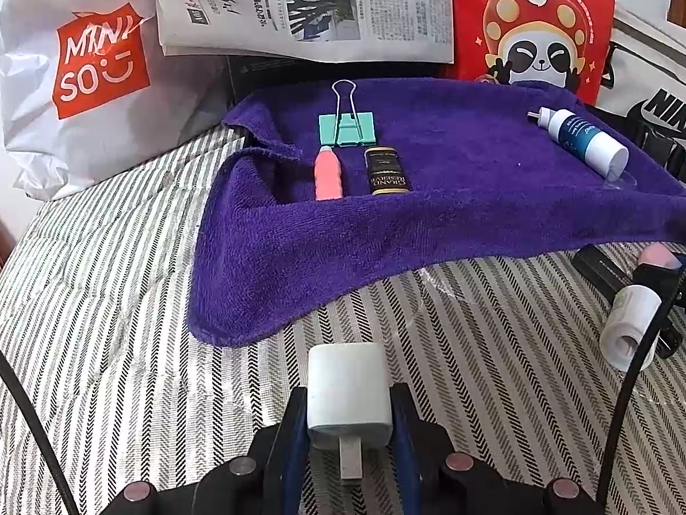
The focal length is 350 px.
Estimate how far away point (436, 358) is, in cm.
13.8
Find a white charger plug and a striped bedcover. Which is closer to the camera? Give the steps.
White charger plug: at (348, 395), depth ~ 10.4 cm
Striped bedcover: at (127, 369), depth ~ 13.7 cm
Depths: 10.4 < 13.7
Closer: white charger plug
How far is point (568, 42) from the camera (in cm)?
25.4
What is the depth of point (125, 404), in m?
0.126
